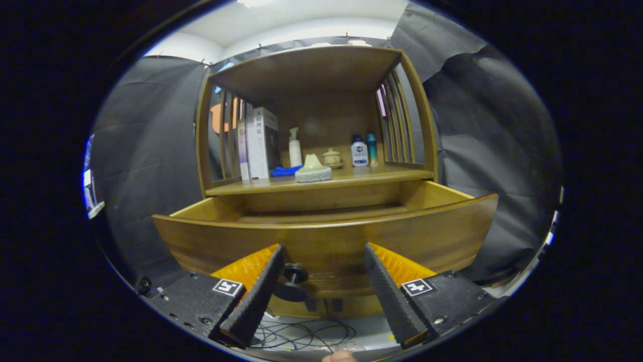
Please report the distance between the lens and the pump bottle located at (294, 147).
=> 588 millimetres
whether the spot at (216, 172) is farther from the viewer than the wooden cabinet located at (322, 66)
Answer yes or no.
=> Yes
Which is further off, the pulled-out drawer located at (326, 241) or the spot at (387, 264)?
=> The pulled-out drawer located at (326, 241)
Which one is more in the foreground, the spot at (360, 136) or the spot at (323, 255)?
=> The spot at (323, 255)
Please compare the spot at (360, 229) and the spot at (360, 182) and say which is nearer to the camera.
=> The spot at (360, 229)
